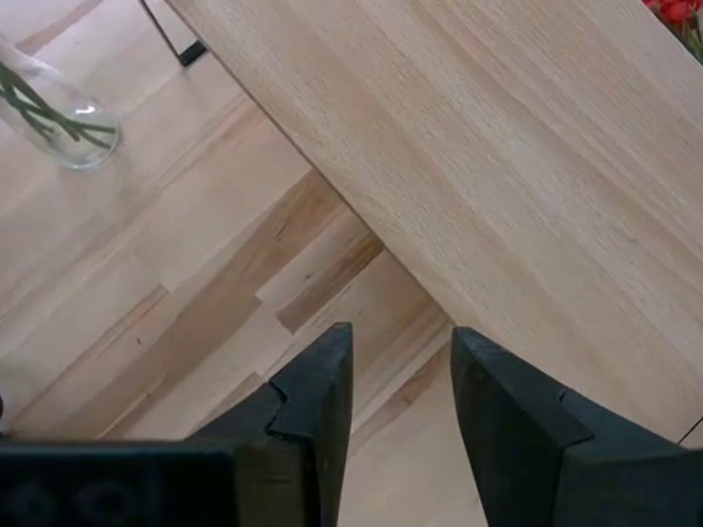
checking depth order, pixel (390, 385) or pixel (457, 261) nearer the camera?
The nearer one is pixel (457, 261).

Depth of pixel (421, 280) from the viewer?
About 0.23 m from the camera.

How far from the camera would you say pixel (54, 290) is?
Close to 0.37 m.

